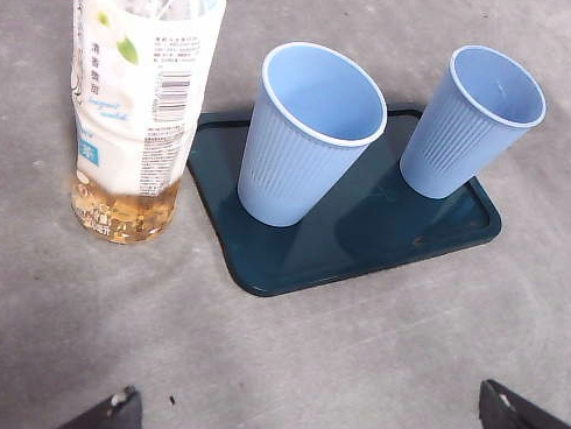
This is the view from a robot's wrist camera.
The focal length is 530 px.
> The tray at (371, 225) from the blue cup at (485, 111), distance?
Just about 119 mm.
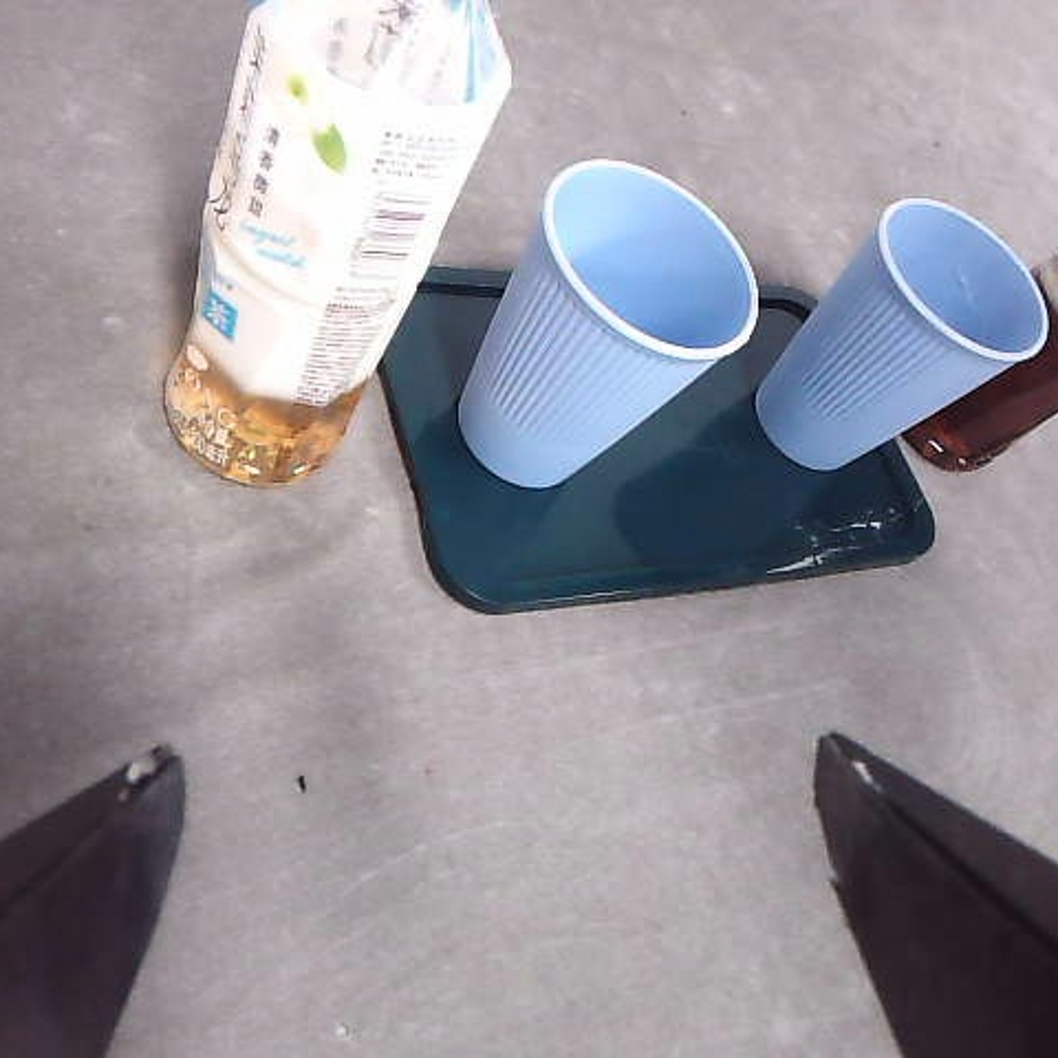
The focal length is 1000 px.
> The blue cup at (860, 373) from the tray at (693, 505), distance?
Just about 89 mm.
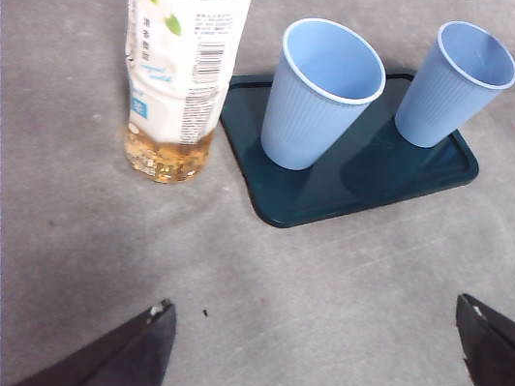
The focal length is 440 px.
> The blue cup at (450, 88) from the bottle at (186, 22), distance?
Just about 256 mm.
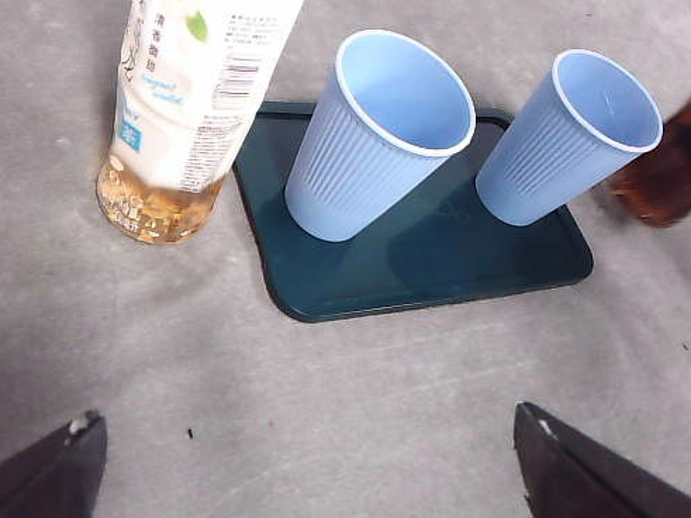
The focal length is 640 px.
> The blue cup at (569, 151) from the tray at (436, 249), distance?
Just about 103 mm.
